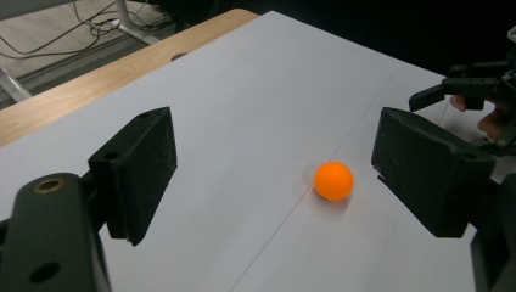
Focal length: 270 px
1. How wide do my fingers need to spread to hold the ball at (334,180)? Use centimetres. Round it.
4
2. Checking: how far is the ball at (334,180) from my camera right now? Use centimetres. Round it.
26
